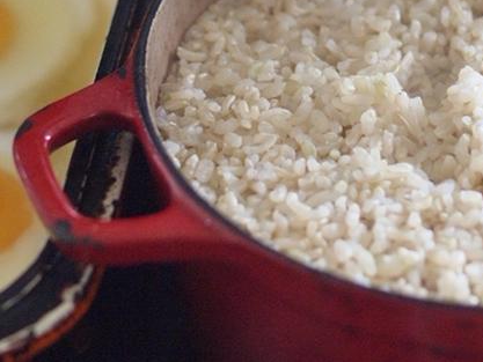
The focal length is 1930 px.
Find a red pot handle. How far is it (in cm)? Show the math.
Pixel: (114, 233)
Opposite edges: (44, 108), (174, 260)
Size in the image = √((174 − 44)² + (260 − 108)²) = 200 px
Actual size ≈ 6.4 cm
Depth = focal length × actual size ÷ size in the image = 1930 × 6.4 ÷ 200 = 61.8 cm
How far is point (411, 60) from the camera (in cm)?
71.1
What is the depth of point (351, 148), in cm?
67.8
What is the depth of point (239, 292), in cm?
62.4
